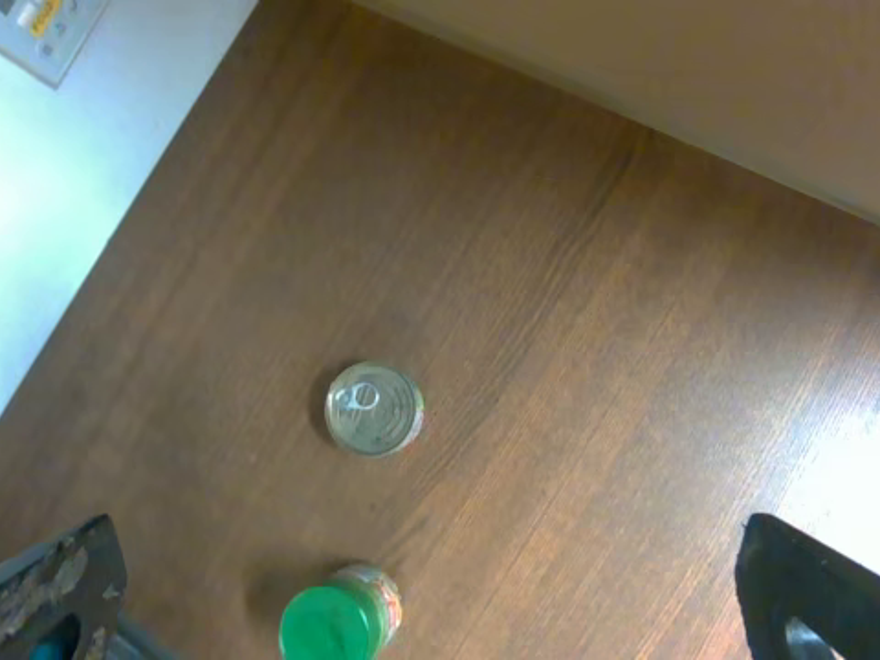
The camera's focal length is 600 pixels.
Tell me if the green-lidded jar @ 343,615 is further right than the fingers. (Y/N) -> N
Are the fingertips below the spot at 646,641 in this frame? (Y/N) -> N
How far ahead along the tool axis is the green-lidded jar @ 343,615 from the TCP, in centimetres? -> about 21.0 centimetres
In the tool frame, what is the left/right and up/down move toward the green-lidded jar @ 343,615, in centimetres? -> left: 6.2 centimetres, down: 27.0 centimetres
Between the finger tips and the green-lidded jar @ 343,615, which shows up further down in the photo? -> the green-lidded jar @ 343,615
